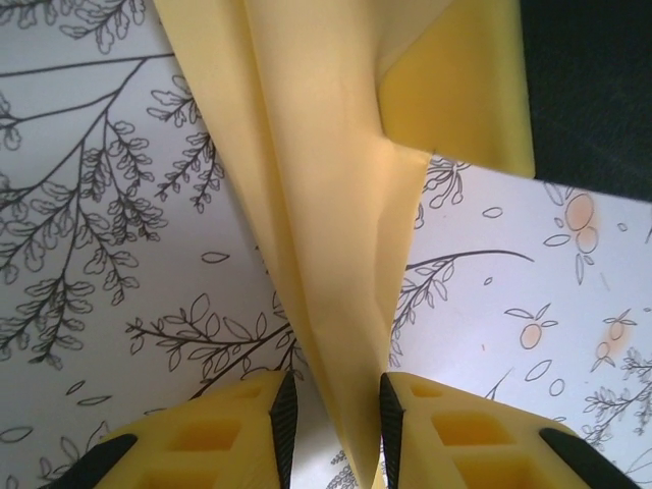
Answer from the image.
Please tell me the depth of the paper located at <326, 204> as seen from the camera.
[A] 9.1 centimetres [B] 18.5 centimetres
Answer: [A]
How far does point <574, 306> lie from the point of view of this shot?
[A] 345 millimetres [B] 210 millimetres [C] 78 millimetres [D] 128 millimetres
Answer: [D]
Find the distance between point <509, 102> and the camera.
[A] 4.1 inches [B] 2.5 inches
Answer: [B]
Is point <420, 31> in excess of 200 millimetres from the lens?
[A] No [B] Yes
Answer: [A]
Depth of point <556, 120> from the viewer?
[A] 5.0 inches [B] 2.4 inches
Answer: [B]
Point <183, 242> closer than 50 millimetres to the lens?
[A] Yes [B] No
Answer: [B]
